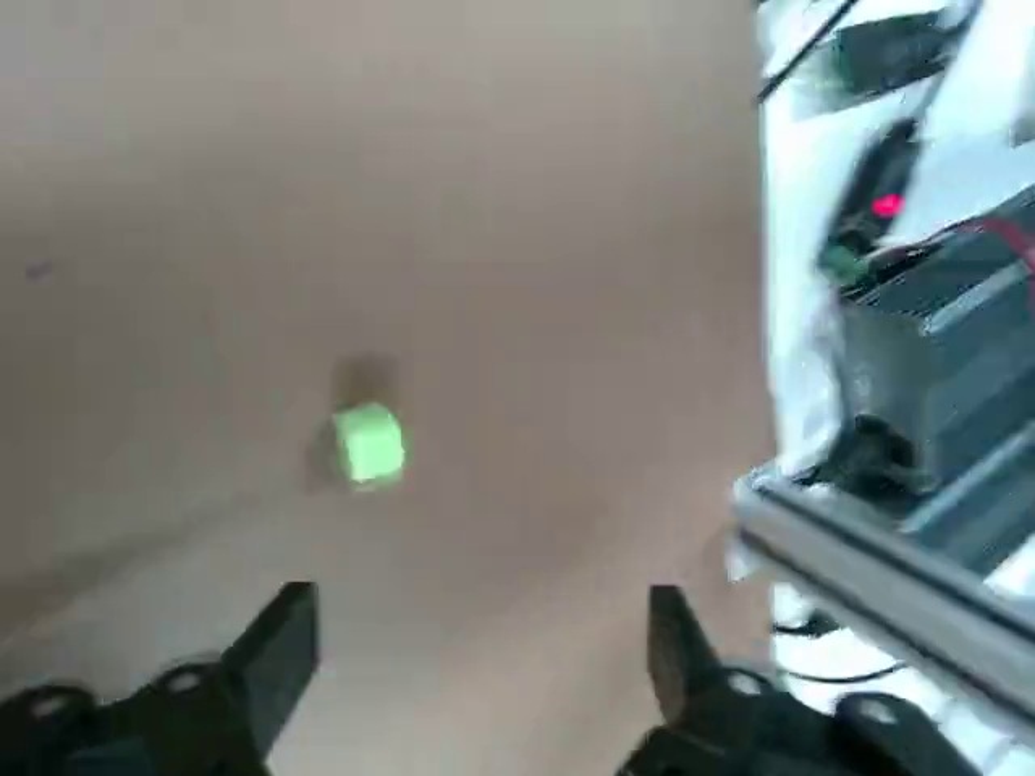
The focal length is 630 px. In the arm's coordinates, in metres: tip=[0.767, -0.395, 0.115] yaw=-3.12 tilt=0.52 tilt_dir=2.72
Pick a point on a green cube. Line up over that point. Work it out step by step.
Green cube: pixel (369, 445)
Spot straight below the gripper: (381, 451)
Offset right in the image ≈ -0.004 m
Offset up in the image ≈ 0.003 m
Image right, in the arm's axes = (cos(yaw), sin(yaw)) = (cos(-3.12), sin(-3.12)) = (-1.000, -0.022)
Image up, in the arm's axes = (-sin(yaw), cos(yaw)) = (0.022, -1.000)
Move = offset right · image right + offset up · image up = -0.004 · (-1.000, -0.022) + 0.003 · (0.022, -1.000) = (0.004, -0.003) m
Goal = tip + move = (0.767, -0.395) + (0.004, -0.003) = (0.771, -0.398) m
Length of the move = √(0.004² + (-0.003)²) = 0.005 m
Lined up to begin with (within 0.02 m)? 0.005 < 0.02, so yes
